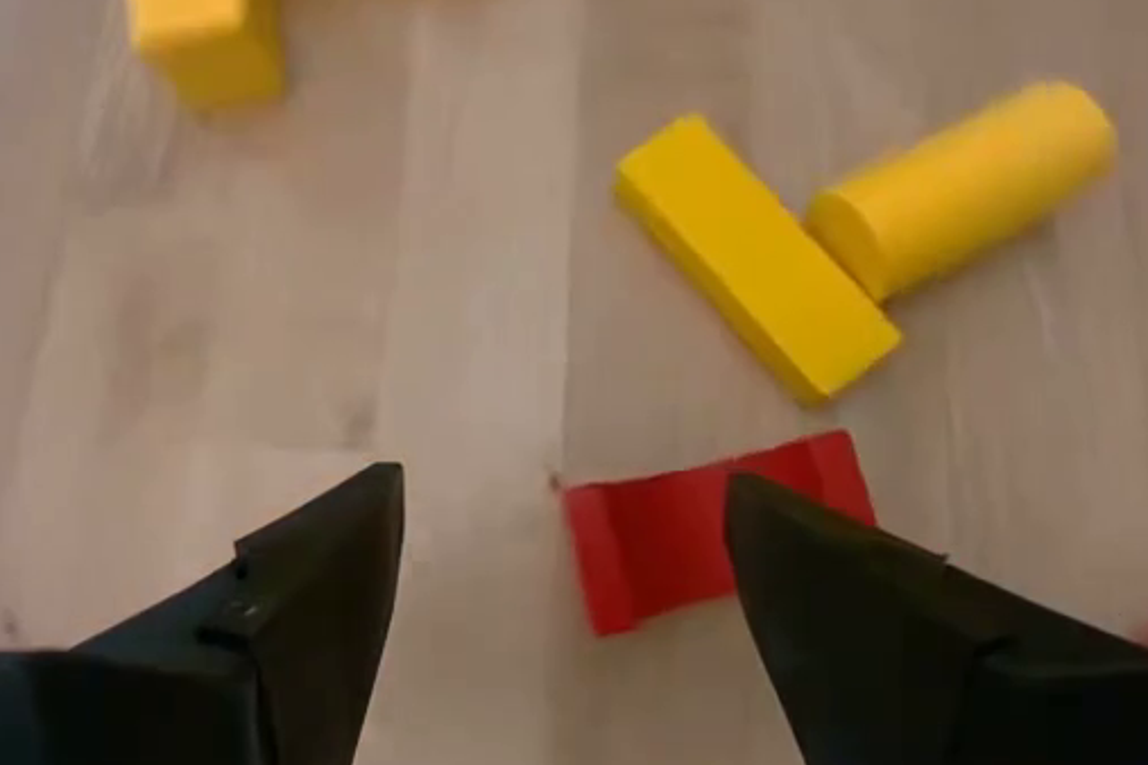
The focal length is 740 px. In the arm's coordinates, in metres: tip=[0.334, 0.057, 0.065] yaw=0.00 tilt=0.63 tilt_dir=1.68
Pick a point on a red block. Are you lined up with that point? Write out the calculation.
Red block: pixel (646, 521)
Going straight down, the gripper lands at: (575, 534)
Offset right in the picture ≈ 0.016 m
Offset up in the picture ≈ 0.003 m
Picture right, in the arm's axes = (cos(yaw), sin(yaw)) = (cos(0.00), sin(0.00)) = (1.000, 0.000)
Picture up, in the arm's axes = (-sin(yaw), cos(yaw)) = (0.000, 1.000)
Move = offset right · picture right + offset up · picture up = 0.016 · (1.000, 0.000) + 0.003 · (0.000, 1.000) = (0.016, 0.003) m
Target = tip + move = (0.334, 0.057) + (0.016, 0.003) = (0.350, 0.060) m
Length of the move = √(0.016² + 0.003²) = 0.016 m
Lined up (within 0.02 m)? 0.016 < 0.02, so yes
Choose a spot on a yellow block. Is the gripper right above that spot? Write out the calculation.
Yellow block: pixel (816, 329)
Going straight down, the gripper lands at: (575, 534)
Offset right in the picture ≈ 0.057 m
Offset up in the picture ≈ 0.046 m
Picture right, in the arm's axes = (cos(yaw), sin(yaw)) = (cos(0.00), sin(0.00)) = (1.000, 0.000)
Picture up, in the arm's axes = (-sin(yaw), cos(yaw)) = (0.000, 1.000)
Move = offset right · picture right + offset up · picture up = 0.057 · (1.000, 0.000) + 0.046 · (0.000, 1.000) = (0.057, 0.046) m
Target = tip + move = (0.334, 0.057) + (0.057, 0.046) = (0.391, 0.103) m
Length of the move = √(0.057² + 0.046²) = 0.073 m
Lined up (within 0.02 m)? 0.073 ≥ 0.02, so no
